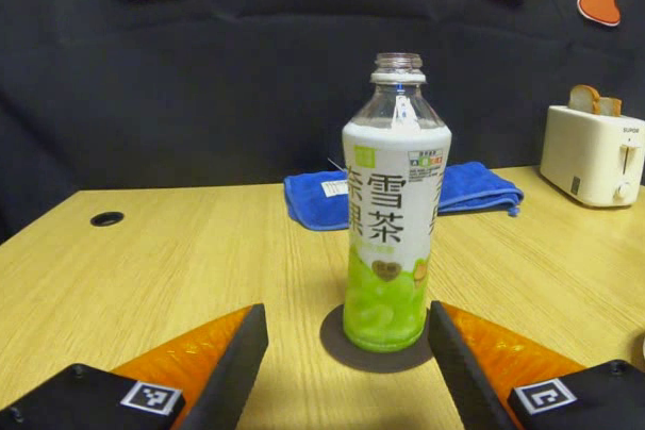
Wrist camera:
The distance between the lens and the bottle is 170 millimeters.
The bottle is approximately 50 millimeters in width.
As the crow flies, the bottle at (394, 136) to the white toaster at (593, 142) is 421 millimeters.
